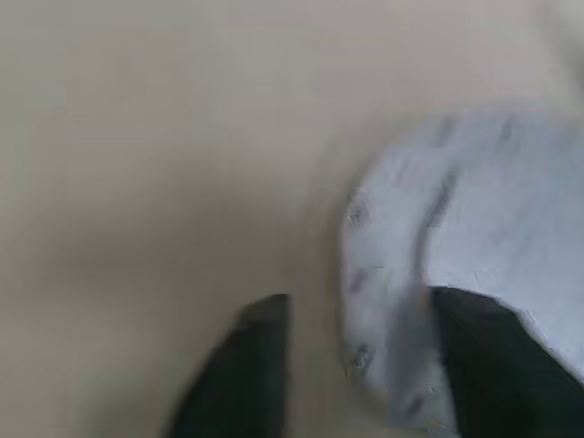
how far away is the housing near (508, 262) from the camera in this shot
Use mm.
Maybe 117mm.
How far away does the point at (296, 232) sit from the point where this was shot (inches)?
That's 5.4in.
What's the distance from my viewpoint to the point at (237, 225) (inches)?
It's about 5.3in away.
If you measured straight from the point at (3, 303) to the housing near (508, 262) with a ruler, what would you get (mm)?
Somewhere around 117mm.
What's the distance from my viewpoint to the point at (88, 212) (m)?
Estimated at 0.126m.
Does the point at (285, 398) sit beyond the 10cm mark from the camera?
no
